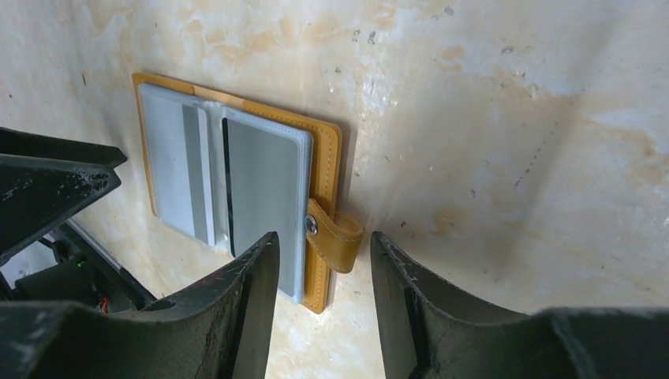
From the camera's perspective, should a hand pushing the pale blue card near (166, 159) sideways toward the gripper start on its right or left side?
Answer:
Left.
If I widen the canvas only on the side opposite where the pale blue card near (166, 159) lies relative to the gripper, do I extend the right or left edge?
Answer:
Right.
